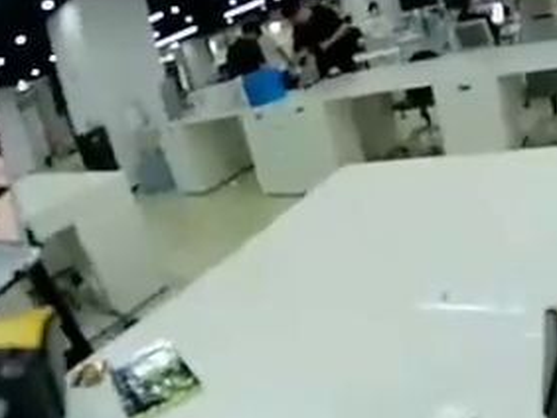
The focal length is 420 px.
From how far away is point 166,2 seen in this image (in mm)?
5071

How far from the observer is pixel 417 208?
83.4cm

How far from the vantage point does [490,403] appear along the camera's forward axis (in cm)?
35.9

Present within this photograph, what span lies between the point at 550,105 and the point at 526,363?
3424mm

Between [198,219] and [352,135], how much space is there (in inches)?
54.68

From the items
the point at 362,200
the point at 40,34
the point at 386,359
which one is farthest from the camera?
the point at 40,34

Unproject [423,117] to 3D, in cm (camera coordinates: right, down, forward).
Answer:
(126.4, -77.6, 337.7)

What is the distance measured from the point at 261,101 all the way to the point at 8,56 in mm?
4557

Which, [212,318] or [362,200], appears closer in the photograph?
[212,318]

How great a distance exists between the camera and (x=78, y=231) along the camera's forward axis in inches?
76.15

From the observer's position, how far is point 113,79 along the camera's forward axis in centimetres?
438.2

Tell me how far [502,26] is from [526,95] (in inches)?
54.43

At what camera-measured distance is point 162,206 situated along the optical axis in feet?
13.017

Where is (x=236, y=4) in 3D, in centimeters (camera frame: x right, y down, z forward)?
(-64.1, -287.6, 534.2)

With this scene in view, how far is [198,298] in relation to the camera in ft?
2.493

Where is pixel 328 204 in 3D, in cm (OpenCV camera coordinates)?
(12.3, -1.1, 101.4)

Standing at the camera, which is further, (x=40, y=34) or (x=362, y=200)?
(x=40, y=34)

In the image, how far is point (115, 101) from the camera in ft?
14.525

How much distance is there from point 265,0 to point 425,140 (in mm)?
3435

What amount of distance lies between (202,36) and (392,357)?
568.8cm

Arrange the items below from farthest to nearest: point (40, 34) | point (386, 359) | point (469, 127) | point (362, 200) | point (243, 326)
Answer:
point (40, 34) > point (469, 127) > point (362, 200) > point (243, 326) > point (386, 359)

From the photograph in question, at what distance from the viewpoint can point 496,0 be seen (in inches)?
153.71

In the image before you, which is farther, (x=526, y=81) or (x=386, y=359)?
(x=526, y=81)
